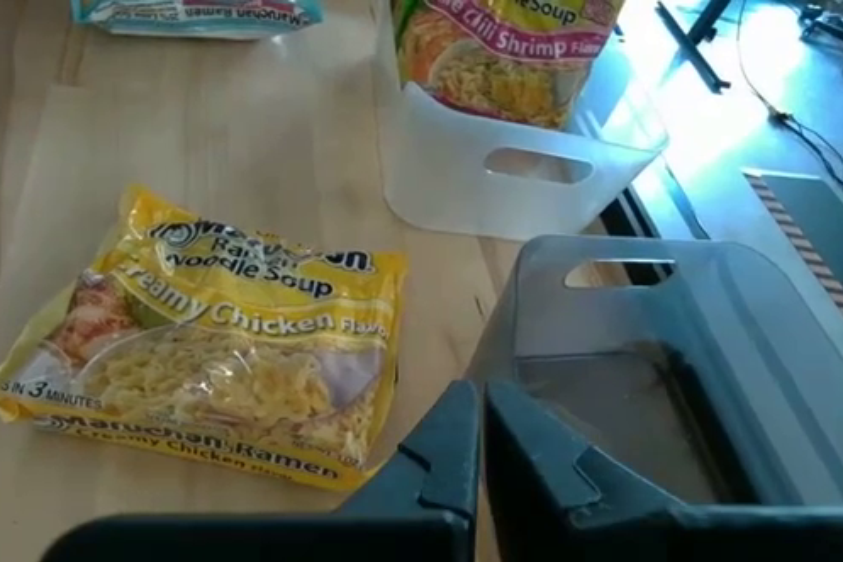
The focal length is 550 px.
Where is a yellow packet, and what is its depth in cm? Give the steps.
Pixel: (209, 354)
Edge pixels: (53, 299), (395, 379)
Size in the image = √((395 - 53)² + (379 - 299)²) = 351 px
Actual size ≈ 12.9 cm
Distance from the camera = focal length · actual size / size in the image = 550 · 12.9 / 351 = 20.2 cm
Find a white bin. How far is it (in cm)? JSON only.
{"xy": [533, 192], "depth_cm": 30.5}
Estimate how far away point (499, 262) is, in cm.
31.4
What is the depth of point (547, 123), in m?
0.377
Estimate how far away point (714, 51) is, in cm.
299.2
